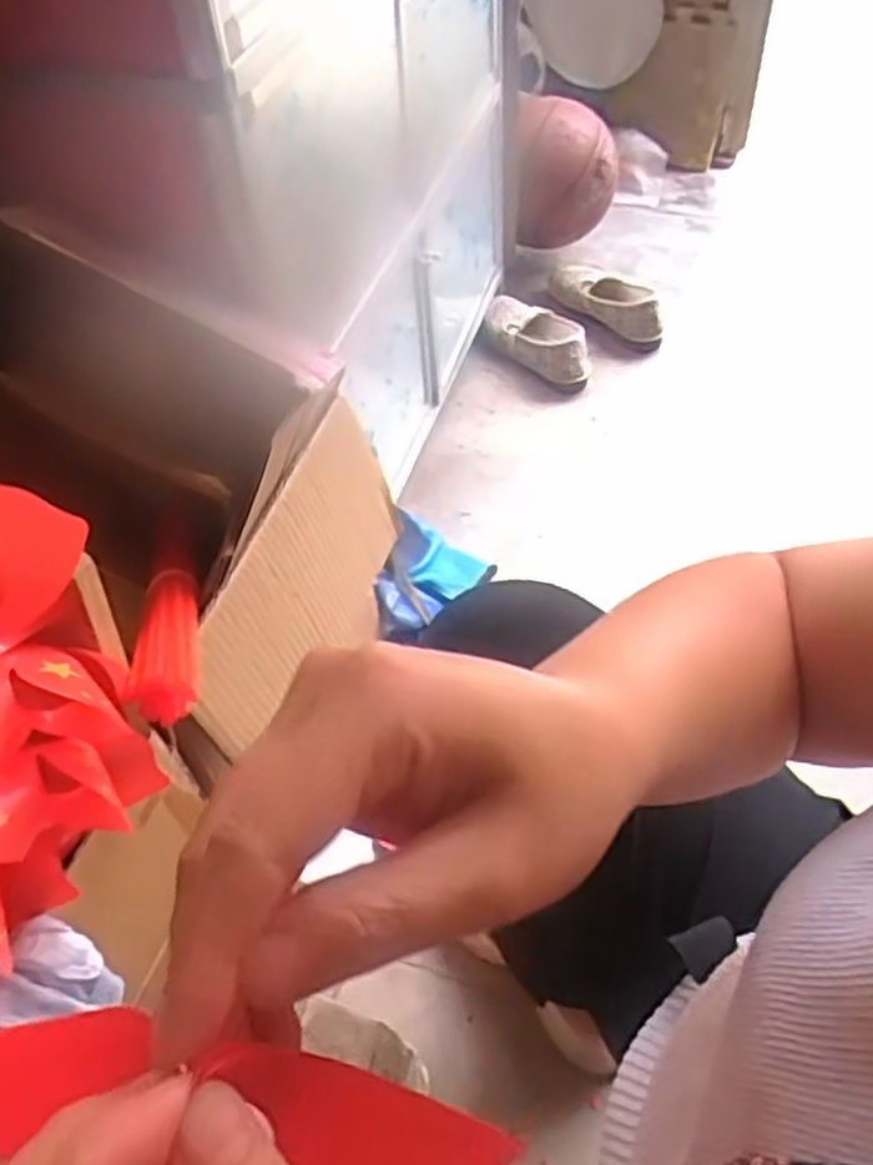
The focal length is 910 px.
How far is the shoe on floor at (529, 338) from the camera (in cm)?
146.5
